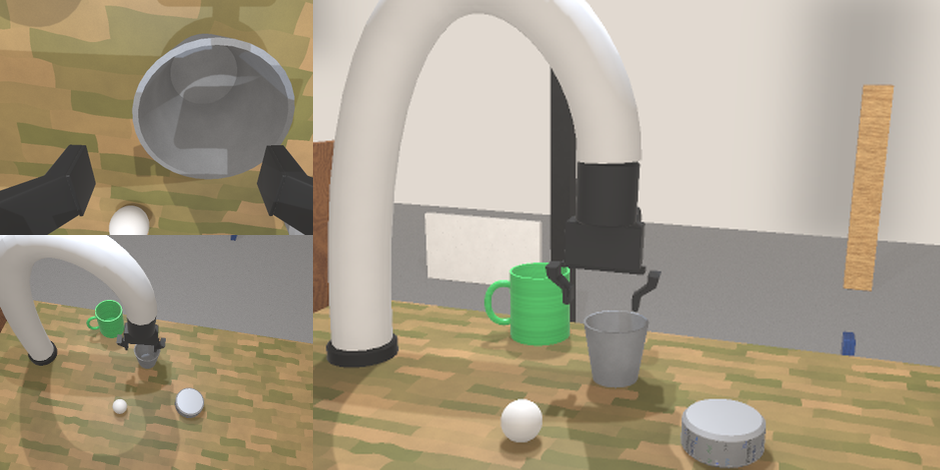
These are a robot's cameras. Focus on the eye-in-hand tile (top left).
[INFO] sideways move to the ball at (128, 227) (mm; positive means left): 49
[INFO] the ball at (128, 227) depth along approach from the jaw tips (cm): 7
